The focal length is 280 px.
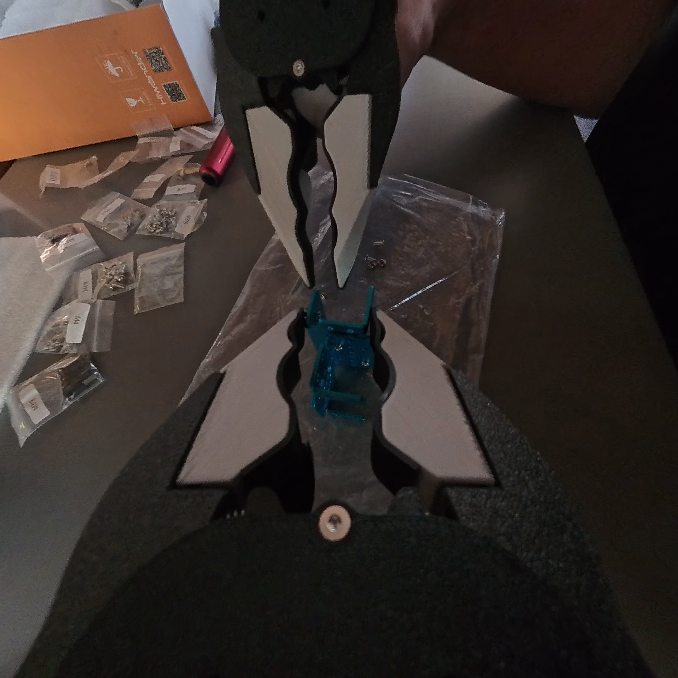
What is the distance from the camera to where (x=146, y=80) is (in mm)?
269

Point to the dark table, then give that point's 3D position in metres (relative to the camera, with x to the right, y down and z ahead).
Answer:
[550,330], at (0.136, -0.006, 0.183)

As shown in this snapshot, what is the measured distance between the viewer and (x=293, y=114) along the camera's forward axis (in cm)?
16.3

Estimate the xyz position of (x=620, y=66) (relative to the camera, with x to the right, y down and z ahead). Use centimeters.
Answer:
(22.1, -21.5, 22.4)

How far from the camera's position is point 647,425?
0.16 m

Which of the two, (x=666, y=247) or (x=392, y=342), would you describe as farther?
(x=666, y=247)

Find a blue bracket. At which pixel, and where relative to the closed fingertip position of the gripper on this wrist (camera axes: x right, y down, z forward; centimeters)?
(337,361), offset (-0.1, 2.8, 1.6)

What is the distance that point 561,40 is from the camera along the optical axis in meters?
0.22

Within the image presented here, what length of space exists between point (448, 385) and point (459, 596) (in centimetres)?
5.3

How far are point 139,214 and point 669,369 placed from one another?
1.346 ft

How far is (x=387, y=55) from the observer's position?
12.9cm

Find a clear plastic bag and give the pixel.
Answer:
[433, 235]

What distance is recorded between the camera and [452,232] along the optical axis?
0.22 m

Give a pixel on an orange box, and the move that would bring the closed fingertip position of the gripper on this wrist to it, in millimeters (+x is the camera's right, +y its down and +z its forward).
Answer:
[91, 81], offset (-229, -225, 111)

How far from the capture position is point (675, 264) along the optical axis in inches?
6.43

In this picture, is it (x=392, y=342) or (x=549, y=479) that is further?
(x=392, y=342)

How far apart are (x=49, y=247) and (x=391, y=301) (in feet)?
0.95

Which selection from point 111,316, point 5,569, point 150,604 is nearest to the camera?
point 150,604

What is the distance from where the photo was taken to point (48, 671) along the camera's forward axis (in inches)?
1.54

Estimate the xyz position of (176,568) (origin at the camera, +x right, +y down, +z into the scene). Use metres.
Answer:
(-0.026, 0.037, 0.046)

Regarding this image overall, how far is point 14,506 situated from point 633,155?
0.45 m
